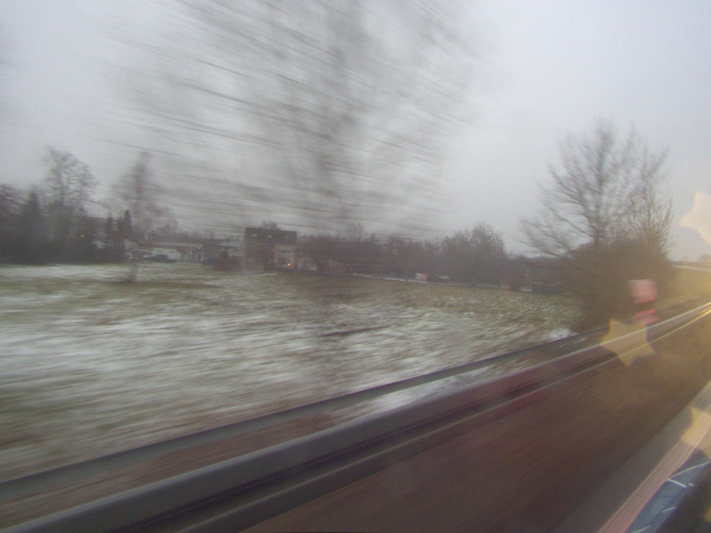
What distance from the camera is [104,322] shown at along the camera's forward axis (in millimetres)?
18782

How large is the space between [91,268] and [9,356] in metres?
51.2

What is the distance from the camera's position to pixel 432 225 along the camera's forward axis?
8.75 metres

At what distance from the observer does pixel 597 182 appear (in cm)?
1813

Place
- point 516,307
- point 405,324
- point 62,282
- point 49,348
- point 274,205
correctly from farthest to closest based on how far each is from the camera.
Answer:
point 516,307 > point 62,282 > point 405,324 > point 49,348 > point 274,205

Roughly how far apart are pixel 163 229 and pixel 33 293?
96.1 feet

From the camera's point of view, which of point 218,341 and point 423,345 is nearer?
point 218,341

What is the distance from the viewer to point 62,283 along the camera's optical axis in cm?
3454

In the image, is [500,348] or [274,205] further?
[500,348]

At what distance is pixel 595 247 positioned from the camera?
62.4 feet

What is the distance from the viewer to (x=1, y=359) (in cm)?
1235

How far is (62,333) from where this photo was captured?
16.2 metres

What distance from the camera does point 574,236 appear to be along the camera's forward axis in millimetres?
20967

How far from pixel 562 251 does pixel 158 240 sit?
56.0 feet

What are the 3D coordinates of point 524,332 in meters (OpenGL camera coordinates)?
(9.32, -3.52, -25.09)

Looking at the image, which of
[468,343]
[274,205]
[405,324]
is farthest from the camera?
[405,324]

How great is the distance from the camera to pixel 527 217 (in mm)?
21616

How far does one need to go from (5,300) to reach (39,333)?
10.5 metres

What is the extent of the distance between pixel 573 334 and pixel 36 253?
65388 millimetres

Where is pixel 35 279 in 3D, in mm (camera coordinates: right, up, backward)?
(-27413, -1085, -36113)

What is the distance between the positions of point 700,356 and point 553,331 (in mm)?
20359

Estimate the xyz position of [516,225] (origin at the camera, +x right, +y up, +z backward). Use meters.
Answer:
(7.21, 1.78, -20.32)

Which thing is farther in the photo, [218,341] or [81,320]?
[81,320]
